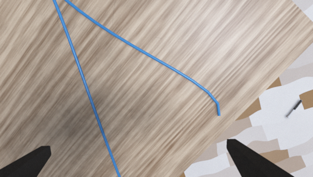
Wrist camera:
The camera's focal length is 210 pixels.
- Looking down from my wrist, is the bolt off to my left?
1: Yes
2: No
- 2
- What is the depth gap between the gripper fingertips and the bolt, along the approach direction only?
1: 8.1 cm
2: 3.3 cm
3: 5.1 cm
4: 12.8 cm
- 4
